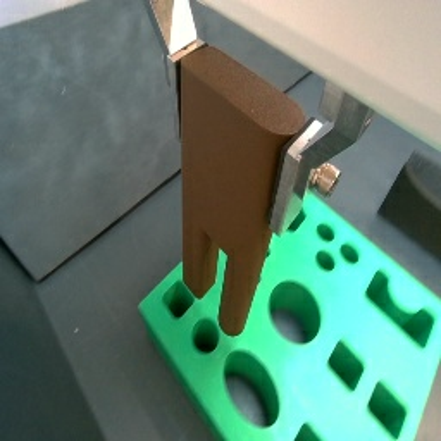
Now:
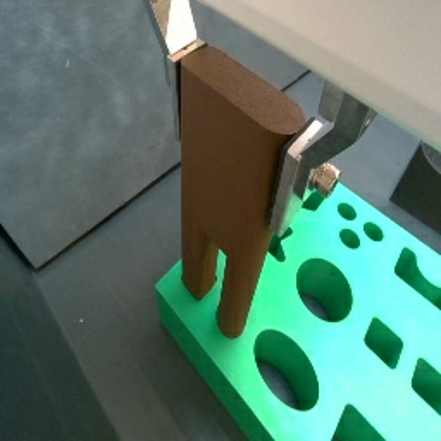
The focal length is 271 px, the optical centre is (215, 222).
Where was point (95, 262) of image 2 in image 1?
[90, 275]
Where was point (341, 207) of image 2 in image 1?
[321, 228]
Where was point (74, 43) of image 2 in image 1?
[70, 70]
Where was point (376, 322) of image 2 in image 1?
[341, 345]
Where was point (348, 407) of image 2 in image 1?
[305, 425]
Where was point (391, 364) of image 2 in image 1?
[351, 386]
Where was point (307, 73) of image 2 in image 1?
[306, 75]
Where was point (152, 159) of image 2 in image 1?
[145, 174]
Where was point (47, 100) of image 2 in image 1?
[45, 127]
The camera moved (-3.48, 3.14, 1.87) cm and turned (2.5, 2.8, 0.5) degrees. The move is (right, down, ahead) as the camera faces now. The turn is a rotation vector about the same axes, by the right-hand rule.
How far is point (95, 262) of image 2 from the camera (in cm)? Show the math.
Match in image 1: (90, 275)
Lens distortion: small, but non-square pixels can throw off triangulation
Estimated depth ≈ 31.0 cm
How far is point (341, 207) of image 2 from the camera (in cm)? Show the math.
Match in image 1: (321, 228)
Lens distortion: small
With the camera's turn undone = (321, 228) rotated by (-2.5, -2.8, -0.5) degrees = (306, 239)
Disparity in x = 306 - 341 = -35 px
Pixels from centre = 306 - 215 = 91 px
Depth = (focal length × move right - pixels from centre × move ahead) / disparity = (271 × (-3.48) - 91 × 1.87) / (-35) = (-943.08 - 170.17) / (-35) = -1113.25 / (-35) = 31.8 cm
